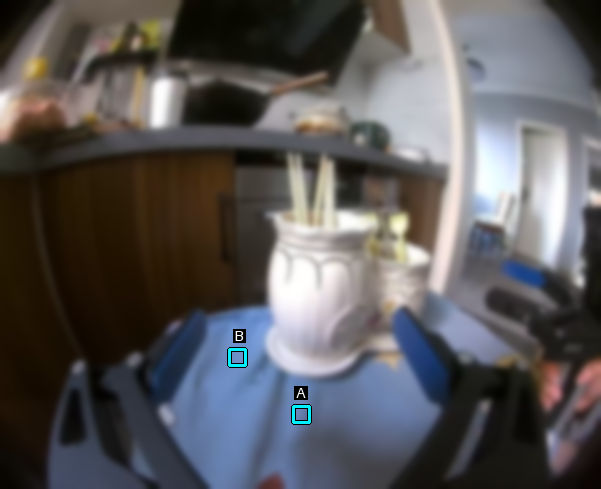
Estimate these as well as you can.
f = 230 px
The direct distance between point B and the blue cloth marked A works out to 92 mm.
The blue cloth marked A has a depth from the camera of 160 mm.
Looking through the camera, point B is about 218 mm away.
